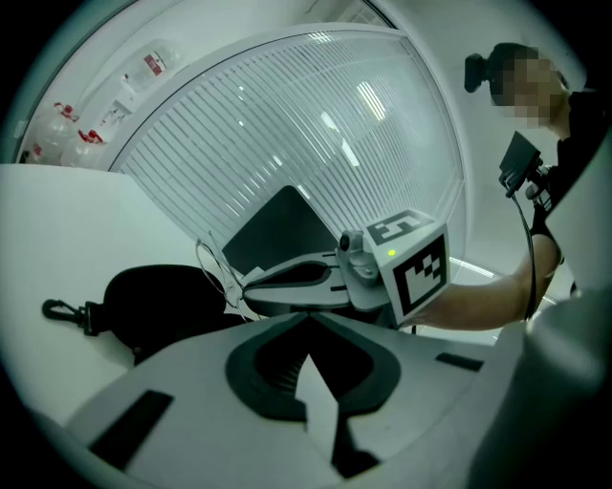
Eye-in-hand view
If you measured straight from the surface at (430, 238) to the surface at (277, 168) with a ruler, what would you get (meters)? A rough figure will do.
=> 0.34 m
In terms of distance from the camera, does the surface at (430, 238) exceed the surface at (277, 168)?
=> Nope
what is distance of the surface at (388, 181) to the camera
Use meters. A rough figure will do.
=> 0.49 m
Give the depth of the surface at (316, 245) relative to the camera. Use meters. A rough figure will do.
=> 0.37 m
